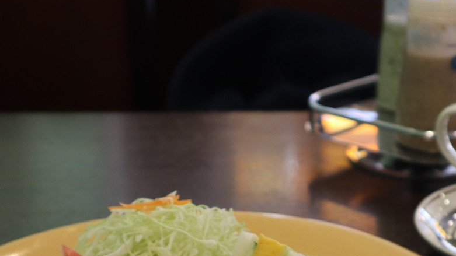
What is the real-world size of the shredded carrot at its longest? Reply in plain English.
In real life, the shredded carrot is about 5.1 centimeters long.
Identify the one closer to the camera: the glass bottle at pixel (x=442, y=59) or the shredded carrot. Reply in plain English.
Between the glass bottle at pixel (x=442, y=59) and the shredded carrot, the one closer to the camera is the shredded carrot.
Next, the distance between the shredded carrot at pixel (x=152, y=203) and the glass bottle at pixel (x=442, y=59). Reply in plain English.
The distance from the shredded carrot at pixel (x=152, y=203) to the glass bottle at pixel (x=442, y=59) is 27.9 centimeters.
